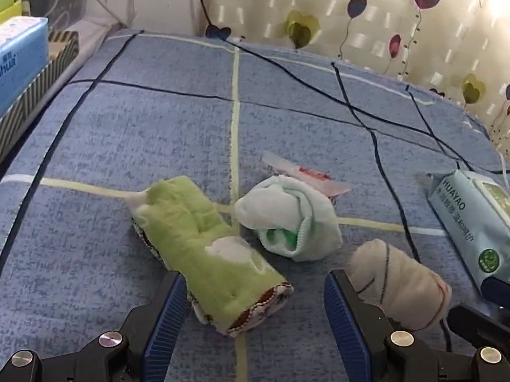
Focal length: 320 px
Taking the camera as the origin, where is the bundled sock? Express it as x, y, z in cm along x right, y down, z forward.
(2.4, 1.7, 20.0)
